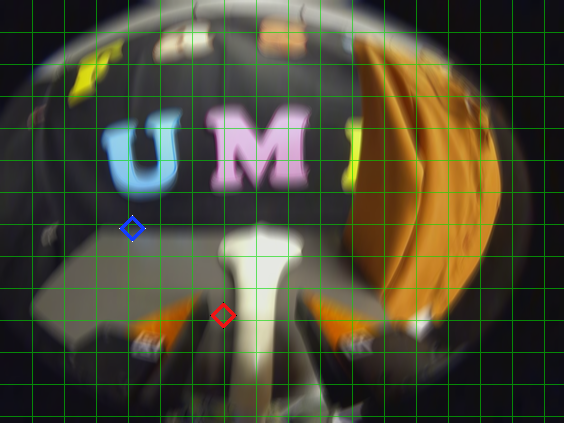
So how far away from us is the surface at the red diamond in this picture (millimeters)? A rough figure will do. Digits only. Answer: 180
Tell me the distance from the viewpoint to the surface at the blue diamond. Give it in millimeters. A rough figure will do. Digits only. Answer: 612
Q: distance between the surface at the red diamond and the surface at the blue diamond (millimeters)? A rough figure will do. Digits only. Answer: 698
